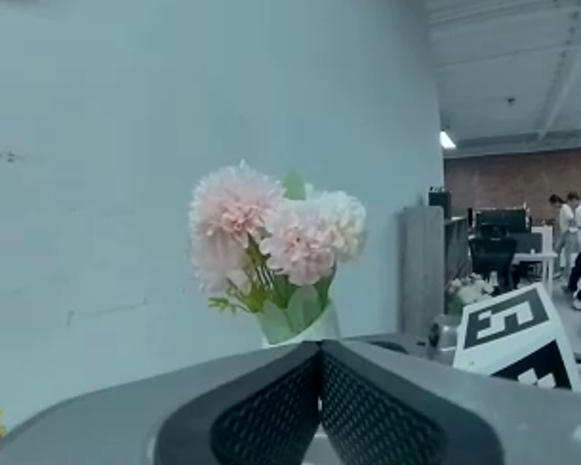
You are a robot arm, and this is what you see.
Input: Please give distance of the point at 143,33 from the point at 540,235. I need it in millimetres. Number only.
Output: 3542
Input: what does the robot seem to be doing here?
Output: It seems to be approaching the vase of flowers, maybe to grasp it, though nothing is clearly held yet.
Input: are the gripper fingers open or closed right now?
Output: The fingers look closed, with their tips together.
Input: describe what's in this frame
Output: A gripper with dark textured fingers points at a vase of pale pink and cream flowers against a light wall, with a black-and-white marker board to the right and an office area with people in the background.
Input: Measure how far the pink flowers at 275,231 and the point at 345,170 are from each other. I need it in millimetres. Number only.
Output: 515
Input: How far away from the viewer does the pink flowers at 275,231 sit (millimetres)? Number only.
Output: 154
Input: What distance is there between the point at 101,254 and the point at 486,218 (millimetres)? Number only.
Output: 3429
